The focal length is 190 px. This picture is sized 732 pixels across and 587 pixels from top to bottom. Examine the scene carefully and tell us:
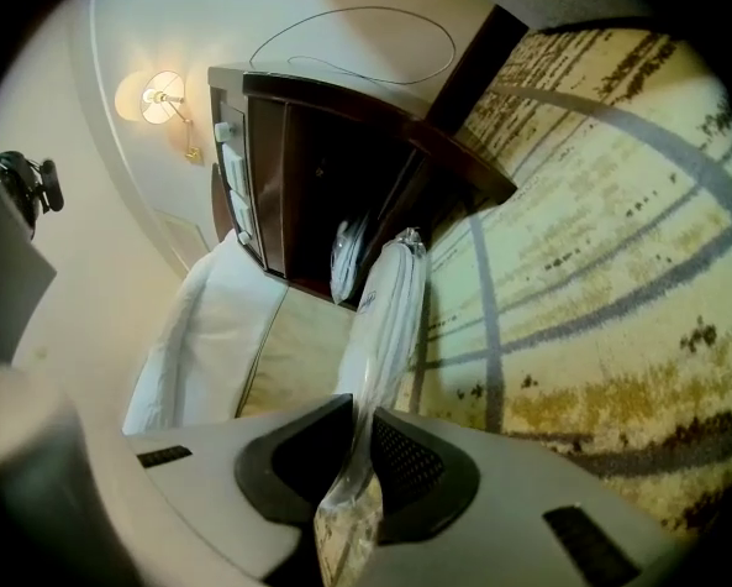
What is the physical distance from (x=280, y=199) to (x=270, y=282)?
1.091 feet

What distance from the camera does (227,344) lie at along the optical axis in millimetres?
434

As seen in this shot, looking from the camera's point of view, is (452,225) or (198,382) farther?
(198,382)

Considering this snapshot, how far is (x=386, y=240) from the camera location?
333mm

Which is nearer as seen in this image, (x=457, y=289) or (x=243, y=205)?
(x=457, y=289)

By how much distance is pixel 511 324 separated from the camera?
5.76 inches

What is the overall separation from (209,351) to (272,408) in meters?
0.235

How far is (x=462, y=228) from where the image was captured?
281 millimetres

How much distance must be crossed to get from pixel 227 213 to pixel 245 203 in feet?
3.294

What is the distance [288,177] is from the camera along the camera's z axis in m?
0.267

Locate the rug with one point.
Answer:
[584, 229]

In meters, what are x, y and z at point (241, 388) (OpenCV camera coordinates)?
(-0.330, 0.249, 0.399)

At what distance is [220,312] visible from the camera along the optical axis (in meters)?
0.462

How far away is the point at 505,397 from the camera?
0.399 ft

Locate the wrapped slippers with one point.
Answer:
[386, 310]

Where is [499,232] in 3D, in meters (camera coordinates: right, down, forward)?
(0.165, -0.077, 0.199)

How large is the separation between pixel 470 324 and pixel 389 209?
217 millimetres

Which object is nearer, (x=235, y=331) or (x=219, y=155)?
(x=219, y=155)

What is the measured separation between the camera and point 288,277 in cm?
52.9
